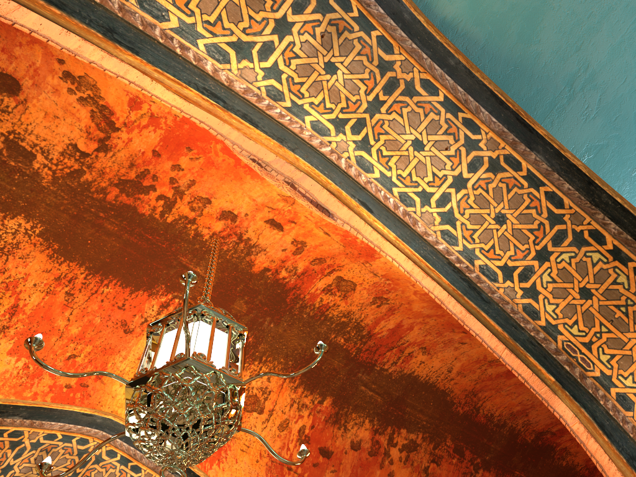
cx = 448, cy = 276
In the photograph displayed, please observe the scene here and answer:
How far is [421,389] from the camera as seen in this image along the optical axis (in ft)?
17.4

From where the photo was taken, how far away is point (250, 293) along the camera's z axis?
14.2 ft

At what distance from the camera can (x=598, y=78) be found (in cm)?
358

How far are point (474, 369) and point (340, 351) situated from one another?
1391mm

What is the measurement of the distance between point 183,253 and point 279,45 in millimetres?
2005

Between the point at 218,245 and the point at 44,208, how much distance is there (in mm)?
1129

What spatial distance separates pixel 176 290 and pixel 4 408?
1262mm

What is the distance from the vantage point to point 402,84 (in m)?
3.14

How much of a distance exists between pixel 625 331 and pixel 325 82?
7.39 ft

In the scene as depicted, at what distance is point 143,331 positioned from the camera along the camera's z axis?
3876mm

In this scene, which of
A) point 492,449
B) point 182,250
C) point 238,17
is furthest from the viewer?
point 492,449

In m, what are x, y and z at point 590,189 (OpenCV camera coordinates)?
(0.87, -0.53, 3.21)

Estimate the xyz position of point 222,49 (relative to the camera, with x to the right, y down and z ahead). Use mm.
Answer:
(-1098, -1093, 2555)

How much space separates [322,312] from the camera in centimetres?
462

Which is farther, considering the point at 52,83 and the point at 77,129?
the point at 77,129

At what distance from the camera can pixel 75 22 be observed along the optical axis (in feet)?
6.90

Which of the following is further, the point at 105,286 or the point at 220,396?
the point at 105,286

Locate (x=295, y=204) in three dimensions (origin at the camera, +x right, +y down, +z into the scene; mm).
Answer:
(-1069, -513, 3747)

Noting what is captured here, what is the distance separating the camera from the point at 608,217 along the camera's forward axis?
319 centimetres

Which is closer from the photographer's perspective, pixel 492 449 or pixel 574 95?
pixel 574 95

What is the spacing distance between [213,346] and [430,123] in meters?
1.76

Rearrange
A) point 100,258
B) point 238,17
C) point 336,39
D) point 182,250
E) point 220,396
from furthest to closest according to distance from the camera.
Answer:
point 182,250, point 100,258, point 336,39, point 238,17, point 220,396

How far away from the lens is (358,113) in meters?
3.15
